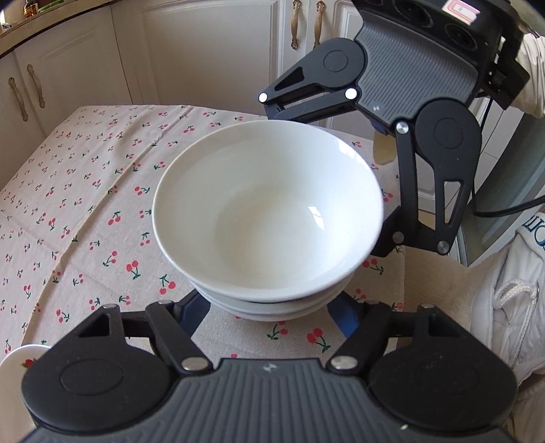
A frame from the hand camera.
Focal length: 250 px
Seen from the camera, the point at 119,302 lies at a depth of 17.0 centimetres.
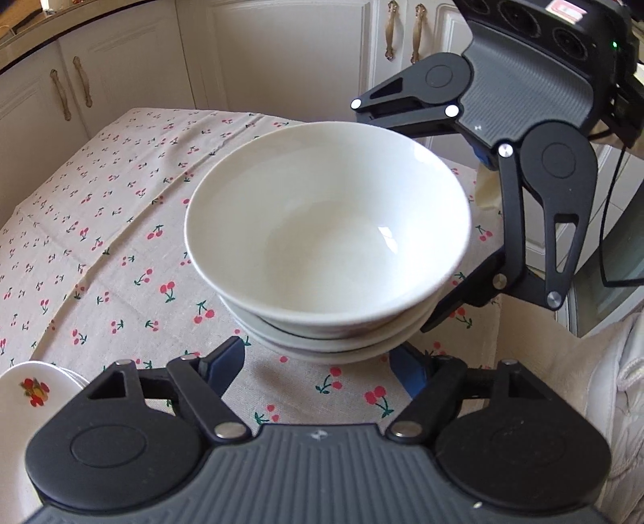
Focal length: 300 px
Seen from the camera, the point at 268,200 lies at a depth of 14.7 centimetres.
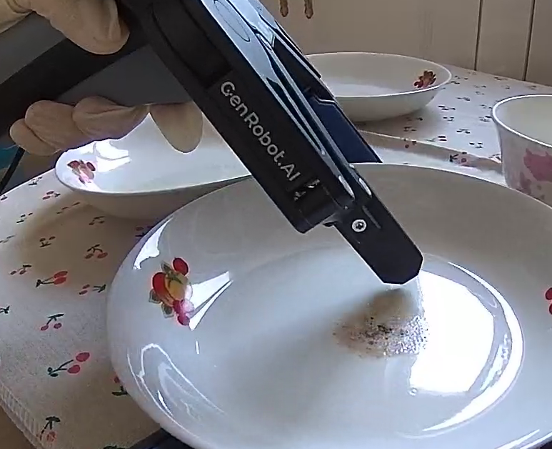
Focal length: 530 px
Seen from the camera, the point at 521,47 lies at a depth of 74.8 centimetres.
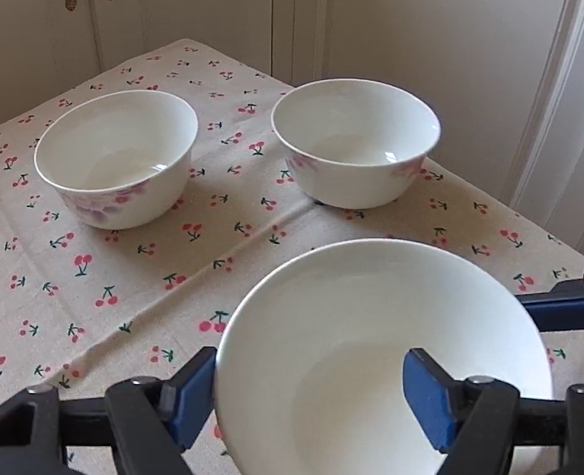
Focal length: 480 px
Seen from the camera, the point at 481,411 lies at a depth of 8.6 centimetres.
